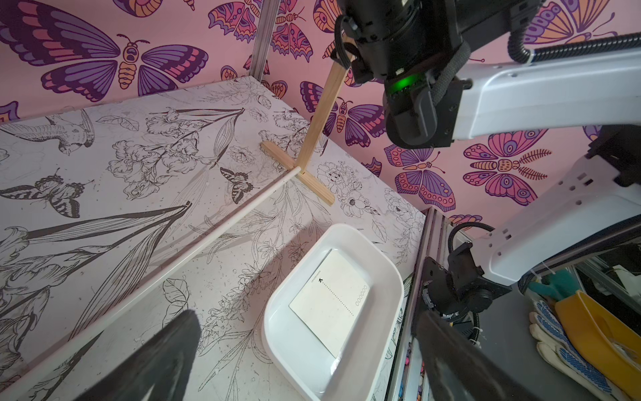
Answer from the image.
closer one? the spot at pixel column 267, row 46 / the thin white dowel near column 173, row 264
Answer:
The thin white dowel near column 173, row 264
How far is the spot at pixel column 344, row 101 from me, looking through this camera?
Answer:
70.3 cm
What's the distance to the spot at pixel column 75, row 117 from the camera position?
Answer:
41.5 cm
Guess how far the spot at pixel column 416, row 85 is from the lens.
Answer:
20.1 cm
